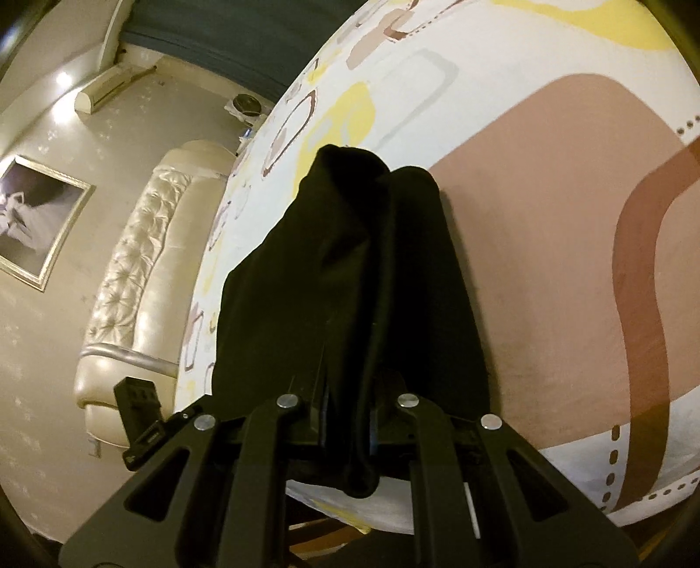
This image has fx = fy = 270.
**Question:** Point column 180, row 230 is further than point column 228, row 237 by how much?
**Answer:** 19.4 in

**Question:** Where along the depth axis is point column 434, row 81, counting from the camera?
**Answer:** 7.5 in

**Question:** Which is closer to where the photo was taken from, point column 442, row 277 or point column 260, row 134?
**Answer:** point column 442, row 277

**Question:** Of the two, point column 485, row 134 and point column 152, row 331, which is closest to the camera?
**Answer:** point column 485, row 134

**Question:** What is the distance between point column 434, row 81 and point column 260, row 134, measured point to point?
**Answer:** 55.2 in

